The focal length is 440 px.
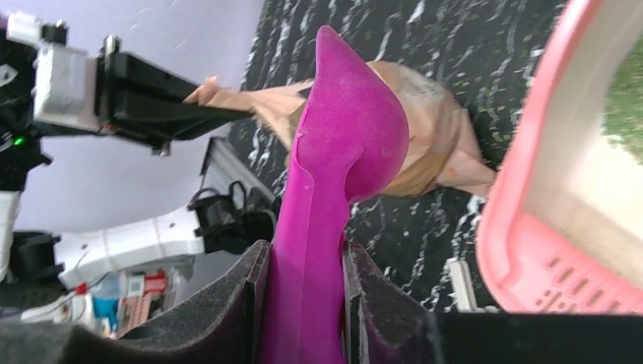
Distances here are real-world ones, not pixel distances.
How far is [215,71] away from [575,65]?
0.710 m

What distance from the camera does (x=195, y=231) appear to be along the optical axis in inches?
25.82

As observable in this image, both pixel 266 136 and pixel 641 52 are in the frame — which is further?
pixel 266 136

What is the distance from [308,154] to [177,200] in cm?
89.9

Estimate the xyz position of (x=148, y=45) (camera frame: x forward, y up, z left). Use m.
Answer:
(0.811, 0.248, 0.313)

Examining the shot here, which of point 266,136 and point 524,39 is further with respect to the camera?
point 266,136

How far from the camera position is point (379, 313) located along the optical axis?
82 mm

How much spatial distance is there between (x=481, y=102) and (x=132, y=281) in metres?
0.942

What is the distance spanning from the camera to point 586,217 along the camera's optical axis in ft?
1.271

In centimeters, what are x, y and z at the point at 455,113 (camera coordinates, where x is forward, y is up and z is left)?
(45.0, 7.0, -13.7)

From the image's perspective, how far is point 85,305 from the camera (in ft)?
3.658

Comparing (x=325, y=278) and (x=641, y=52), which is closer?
(x=325, y=278)

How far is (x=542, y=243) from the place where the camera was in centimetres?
33.6

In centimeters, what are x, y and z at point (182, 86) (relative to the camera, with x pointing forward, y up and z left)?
(39.4, 8.4, 12.3)

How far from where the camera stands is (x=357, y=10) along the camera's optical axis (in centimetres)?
64.5

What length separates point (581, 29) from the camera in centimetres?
28.0

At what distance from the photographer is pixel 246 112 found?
0.409 meters

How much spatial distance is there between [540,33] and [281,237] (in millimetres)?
410

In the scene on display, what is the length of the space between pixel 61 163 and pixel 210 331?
0.886 m

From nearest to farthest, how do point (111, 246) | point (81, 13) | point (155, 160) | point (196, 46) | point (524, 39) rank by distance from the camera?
1. point (524, 39)
2. point (111, 246)
3. point (81, 13)
4. point (196, 46)
5. point (155, 160)

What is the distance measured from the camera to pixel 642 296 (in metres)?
0.294

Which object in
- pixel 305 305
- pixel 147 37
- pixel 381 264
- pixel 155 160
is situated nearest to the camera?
pixel 305 305

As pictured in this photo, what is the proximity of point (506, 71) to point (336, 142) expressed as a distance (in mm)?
363
